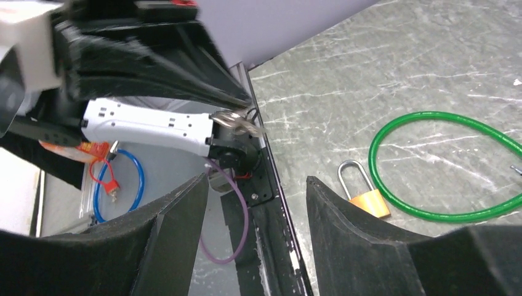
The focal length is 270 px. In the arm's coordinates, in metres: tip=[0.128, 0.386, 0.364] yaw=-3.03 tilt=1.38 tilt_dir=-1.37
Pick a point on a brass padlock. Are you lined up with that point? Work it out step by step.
Brass padlock: at (369, 200)
Going straight down, the gripper lands at: (352, 252)
Offset right in the picture ≈ 0.039 m
Offset up in the picture ≈ 0.075 m
Picture right, in the arm's axes = (cos(yaw), sin(yaw)) = (cos(-3.03), sin(-3.03)) = (-0.994, -0.111)
Picture up, in the arm's axes = (-sin(yaw), cos(yaw)) = (0.111, -0.994)
Move = offset right × picture right + offset up × picture up = 0.039 × (-0.994, -0.111) + 0.075 × (0.111, -0.994) = (-0.030, -0.079) m
Goal = tip + move = (0.128, 0.386) + (-0.030, -0.079) = (0.098, 0.307) m
Distance to move = √((-0.030)² + (-0.079)²) = 0.085 m
Lined up (within 0.02 m)? 0.085 ≥ 0.02, so no
